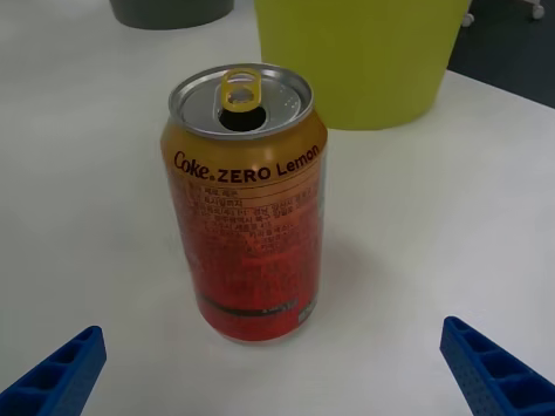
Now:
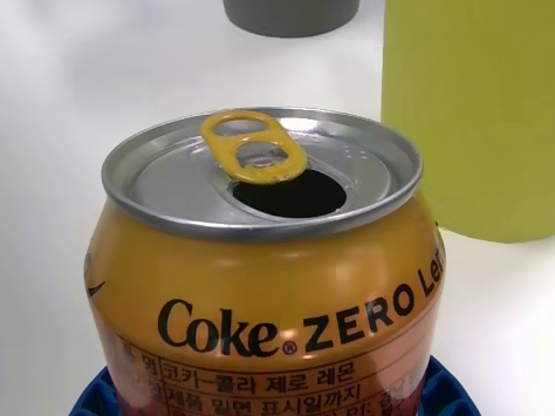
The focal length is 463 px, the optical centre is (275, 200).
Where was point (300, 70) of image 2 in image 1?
[189, 49]
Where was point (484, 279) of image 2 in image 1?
[366, 156]
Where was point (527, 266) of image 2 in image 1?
[398, 142]
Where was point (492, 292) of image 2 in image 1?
[374, 162]
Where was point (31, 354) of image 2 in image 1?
out of view
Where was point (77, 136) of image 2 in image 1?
out of view
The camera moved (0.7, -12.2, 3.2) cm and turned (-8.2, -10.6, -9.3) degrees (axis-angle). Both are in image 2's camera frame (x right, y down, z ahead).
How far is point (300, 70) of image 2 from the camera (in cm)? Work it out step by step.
Same point in image 1: (189, 49)
Lens distortion: small
With the camera's turn undone = (189, 49) rotated by (8.2, 10.6, 9.3) degrees = (305, -32)
Disparity in y = -32 - 70 = -102 px
Pixels from centre = -32 - 200 = -232 px
Depth = (focal length * move down - pixels from centre * move ahead) / disparity = (463 * (-12.2) - (-232) * 3.2) / (-102) = (-5648.6 - (-742.4)) / (-102) = -4906.2 / (-102) = 48.1 cm
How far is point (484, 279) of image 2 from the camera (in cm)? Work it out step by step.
Same point in image 1: (366, 156)
Lens distortion: small
With the camera's turn undone = (366, 156) rotated by (8.2, 10.6, 9.3) degrees = (475, 107)
Disparity in y = 107 - 279 = -172 px
Pixels from centre = 107 - 200 = -93 px
Depth = (focal length * move down - pixels from centre * move ahead) / disparity = (463 * (-12.2) - (-93) * 3.2) / (-172) = (-5648.6 - (-297.6)) / (-172) = -5351 / (-172) = 31.1 cm
